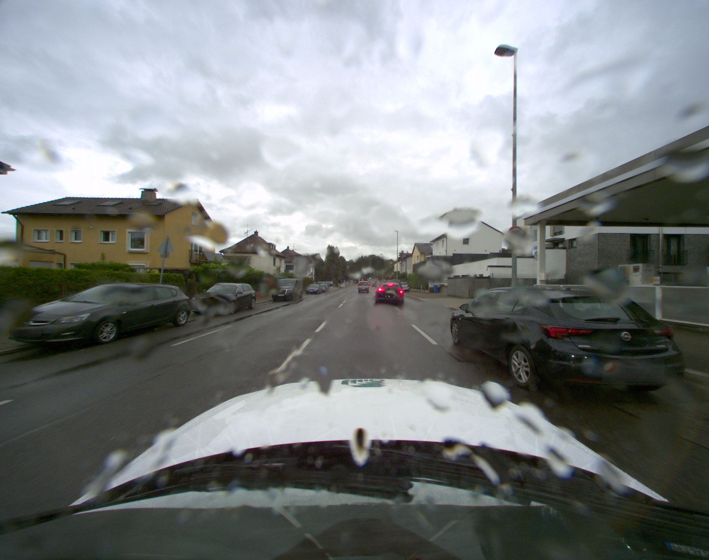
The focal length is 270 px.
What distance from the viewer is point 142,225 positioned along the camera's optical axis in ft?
73.1

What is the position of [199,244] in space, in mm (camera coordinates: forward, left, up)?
(28394, 17085, 3612)

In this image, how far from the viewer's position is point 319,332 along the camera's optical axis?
8212 mm

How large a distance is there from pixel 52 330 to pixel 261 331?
15.0 feet

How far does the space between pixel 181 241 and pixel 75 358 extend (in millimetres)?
22067

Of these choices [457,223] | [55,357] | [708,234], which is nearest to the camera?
[55,357]

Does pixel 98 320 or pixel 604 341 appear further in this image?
pixel 98 320

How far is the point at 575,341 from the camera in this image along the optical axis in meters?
3.01

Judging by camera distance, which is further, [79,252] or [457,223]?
[457,223]

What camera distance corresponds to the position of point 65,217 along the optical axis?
22359 millimetres

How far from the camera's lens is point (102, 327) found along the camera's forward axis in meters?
6.61

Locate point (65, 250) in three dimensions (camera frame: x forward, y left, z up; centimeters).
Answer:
(2235, 2480, 231)

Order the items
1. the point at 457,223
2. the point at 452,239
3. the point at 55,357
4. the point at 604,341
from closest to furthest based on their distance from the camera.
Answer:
the point at 604,341, the point at 55,357, the point at 452,239, the point at 457,223

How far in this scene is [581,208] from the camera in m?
12.0

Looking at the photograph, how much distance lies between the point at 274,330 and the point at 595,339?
7969 millimetres

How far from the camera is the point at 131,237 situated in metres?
22.5

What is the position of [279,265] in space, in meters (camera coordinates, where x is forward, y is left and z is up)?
(51.43, 15.41, 2.50)

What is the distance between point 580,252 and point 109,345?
2754 cm

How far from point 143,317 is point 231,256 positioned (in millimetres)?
41078

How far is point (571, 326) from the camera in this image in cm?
314

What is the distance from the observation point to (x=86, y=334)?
6362 mm

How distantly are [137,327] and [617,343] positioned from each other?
34.5 ft

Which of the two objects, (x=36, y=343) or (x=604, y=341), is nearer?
(x=604, y=341)
